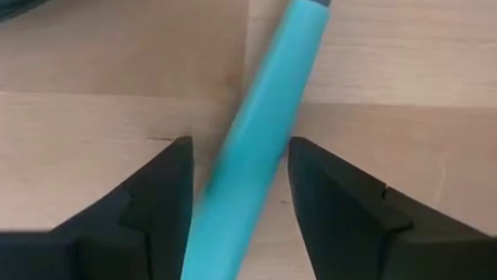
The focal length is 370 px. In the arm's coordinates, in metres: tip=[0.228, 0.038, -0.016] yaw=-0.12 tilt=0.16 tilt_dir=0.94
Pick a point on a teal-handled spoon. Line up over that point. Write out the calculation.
Teal-handled spoon: at (275, 83)
Spot straight below the gripper: (246, 155)
Error right in the picture ~ 0.005 m
Error up in the picture ~ 0.023 m
Picture right, in the arm's axes = (cos(yaw), sin(yaw)) = (cos(-0.12), sin(-0.12)) = (0.993, -0.120)
Picture up, in the arm's axes = (-sin(yaw), cos(yaw)) = (0.120, 0.993)
Move = error right * picture right + error up * picture up = 0.005 * (0.993, -0.120) + 0.023 * (0.120, 0.993) = (0.008, 0.022) m
Target = tip + move = (0.228, 0.038) + (0.008, 0.022) = (0.236, 0.060) m
Distance to move = sqrt(0.008**2 + 0.022**2) = 0.023 m
Lined up already (within 0.02 m)? 0.023 >= 0.02, so no
